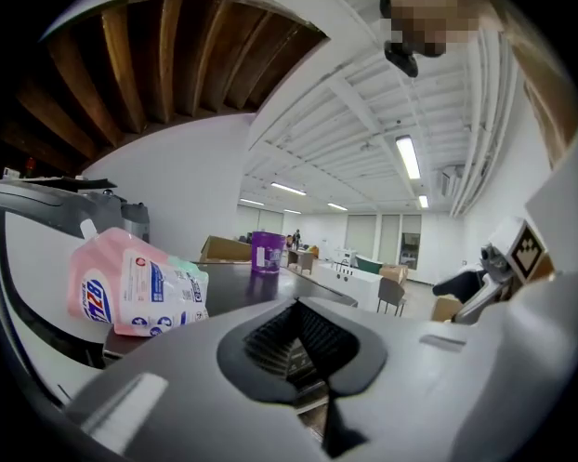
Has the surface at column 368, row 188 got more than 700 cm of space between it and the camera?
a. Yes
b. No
b
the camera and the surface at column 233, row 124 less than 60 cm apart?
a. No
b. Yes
a
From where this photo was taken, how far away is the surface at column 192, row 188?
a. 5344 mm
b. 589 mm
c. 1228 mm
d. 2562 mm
c
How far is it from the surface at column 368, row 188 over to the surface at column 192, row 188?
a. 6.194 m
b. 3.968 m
b
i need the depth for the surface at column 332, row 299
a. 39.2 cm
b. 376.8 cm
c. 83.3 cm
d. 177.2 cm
a
